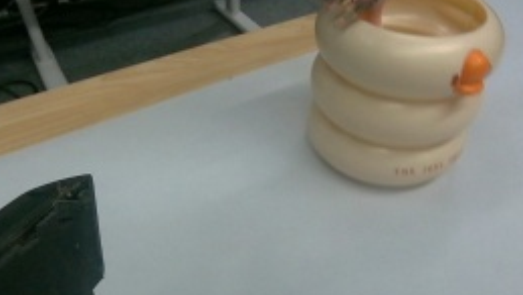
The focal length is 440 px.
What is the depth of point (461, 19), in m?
0.26
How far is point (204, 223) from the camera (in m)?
0.25
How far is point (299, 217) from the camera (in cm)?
25.9
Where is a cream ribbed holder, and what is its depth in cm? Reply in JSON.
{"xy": [400, 71], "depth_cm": 21.7}
